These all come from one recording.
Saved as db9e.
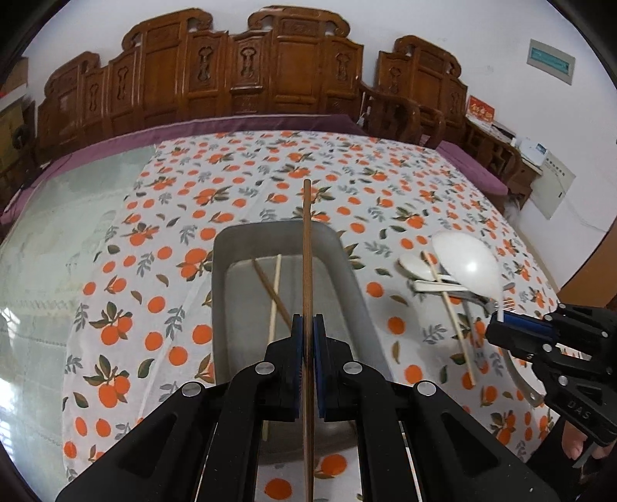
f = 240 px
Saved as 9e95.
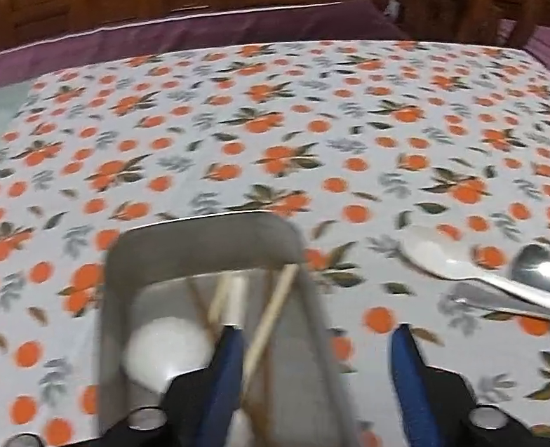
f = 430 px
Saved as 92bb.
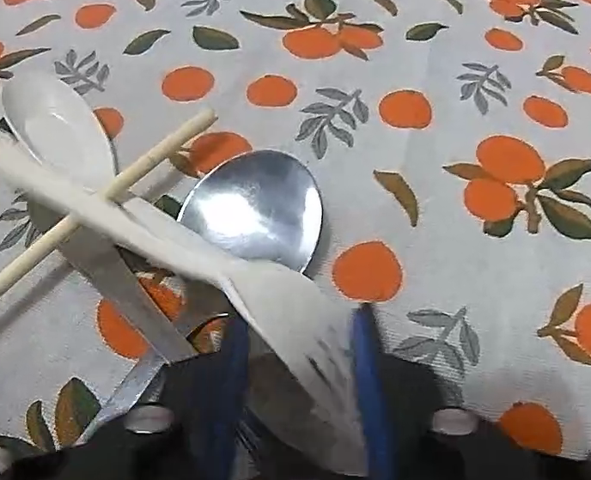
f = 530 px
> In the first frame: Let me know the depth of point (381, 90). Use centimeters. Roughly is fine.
Roughly 104cm
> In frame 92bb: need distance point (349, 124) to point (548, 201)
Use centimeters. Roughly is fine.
Roughly 8cm
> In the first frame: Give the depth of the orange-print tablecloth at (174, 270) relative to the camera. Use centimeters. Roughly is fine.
Roughly 25cm
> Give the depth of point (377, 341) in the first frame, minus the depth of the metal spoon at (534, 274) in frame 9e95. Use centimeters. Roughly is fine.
-11cm
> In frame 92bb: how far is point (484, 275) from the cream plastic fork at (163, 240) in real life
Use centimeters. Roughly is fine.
Roughly 10cm
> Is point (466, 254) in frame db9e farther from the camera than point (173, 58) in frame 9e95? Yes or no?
No
